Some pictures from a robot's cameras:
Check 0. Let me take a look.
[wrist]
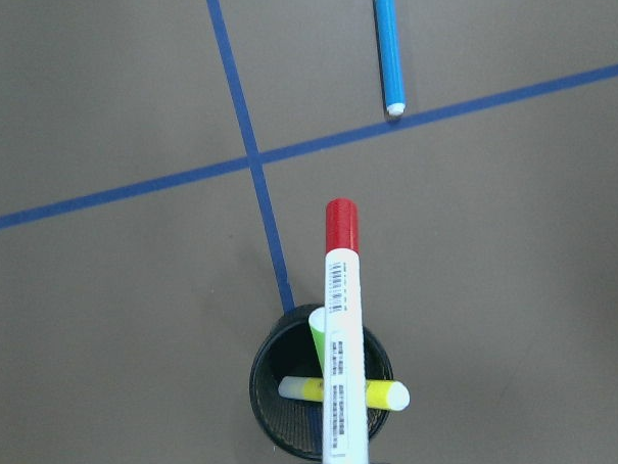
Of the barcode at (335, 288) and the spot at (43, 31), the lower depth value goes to the barcode at (335, 288).
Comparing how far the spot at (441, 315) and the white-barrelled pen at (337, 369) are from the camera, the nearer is the white-barrelled pen at (337, 369).
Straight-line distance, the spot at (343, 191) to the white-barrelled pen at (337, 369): 0.242 m.
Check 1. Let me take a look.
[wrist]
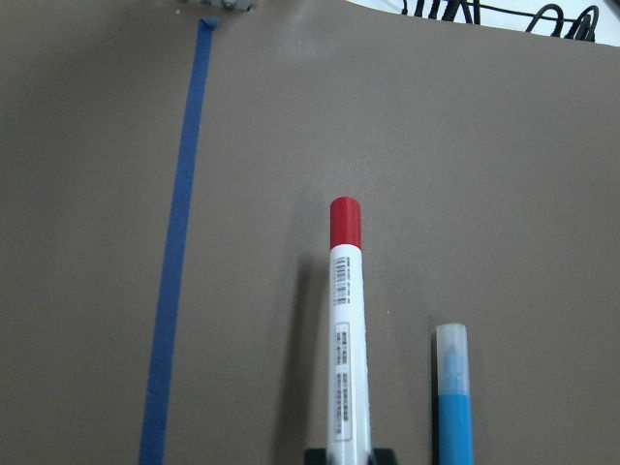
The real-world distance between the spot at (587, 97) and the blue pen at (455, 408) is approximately 0.288 m.
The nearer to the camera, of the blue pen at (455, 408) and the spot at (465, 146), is the blue pen at (455, 408).
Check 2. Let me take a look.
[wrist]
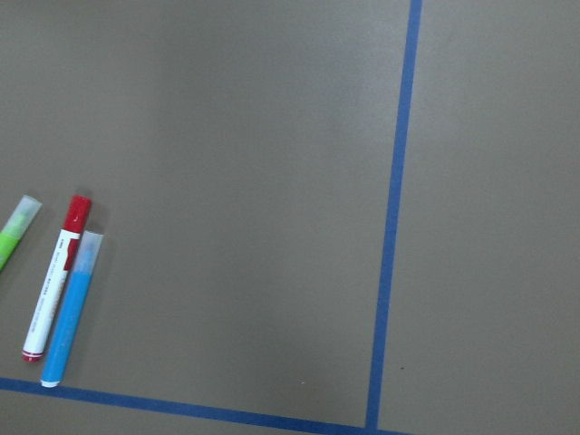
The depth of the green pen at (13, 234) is 0.357 m.
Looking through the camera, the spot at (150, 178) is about 0.368 m away.
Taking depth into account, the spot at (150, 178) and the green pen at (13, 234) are 0.125 m apart.
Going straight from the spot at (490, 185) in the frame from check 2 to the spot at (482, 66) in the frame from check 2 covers 0.106 m.
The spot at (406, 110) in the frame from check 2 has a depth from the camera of 0.366 m.
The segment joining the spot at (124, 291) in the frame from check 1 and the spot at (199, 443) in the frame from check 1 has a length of 0.081 m.
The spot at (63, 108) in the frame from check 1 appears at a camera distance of 0.268 m.
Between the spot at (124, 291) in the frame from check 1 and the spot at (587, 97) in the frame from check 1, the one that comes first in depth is the spot at (124, 291) in the frame from check 1.
